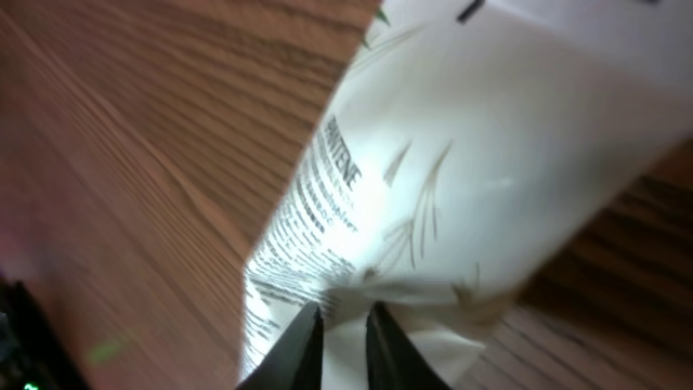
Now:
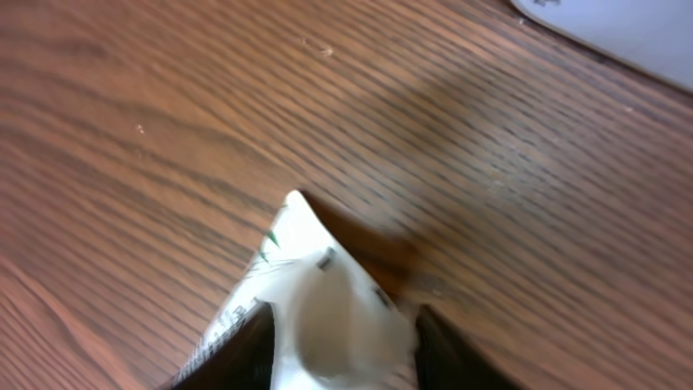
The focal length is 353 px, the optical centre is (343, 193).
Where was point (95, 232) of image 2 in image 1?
[192, 86]
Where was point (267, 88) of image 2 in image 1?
out of view
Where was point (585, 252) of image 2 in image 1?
out of view
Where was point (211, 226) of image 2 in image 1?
[304, 48]
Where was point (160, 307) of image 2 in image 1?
[262, 164]
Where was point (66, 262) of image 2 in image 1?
[175, 125]
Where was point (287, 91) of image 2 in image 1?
out of view
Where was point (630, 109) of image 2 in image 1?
out of view
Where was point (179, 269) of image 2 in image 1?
[274, 114]
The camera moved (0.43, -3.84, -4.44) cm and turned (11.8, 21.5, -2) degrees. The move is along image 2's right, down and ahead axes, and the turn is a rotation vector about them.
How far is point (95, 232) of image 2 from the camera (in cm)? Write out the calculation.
In image 1: (192, 86)
Lens distortion: small
Without the rotation = (192, 86) rotated by (-11.8, -21.5, 2) degrees = (12, 135)
Parallax in y = 135 - 232 = -97 px
Pixels from centre = 135 - 193 = -58 px
Depth = (focal length × move down - pixels from centre × move ahead) / parallax = (353 × (-3.84) - (-58) × (-4.44)) / (-97) = (-1355.52 - 257.52) / (-97) = -1613.04 / (-97) = 16.6 cm
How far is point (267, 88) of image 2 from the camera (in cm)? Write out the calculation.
In image 1: out of view, so can't triangulate
Estimated depth ≈ 14.0 cm
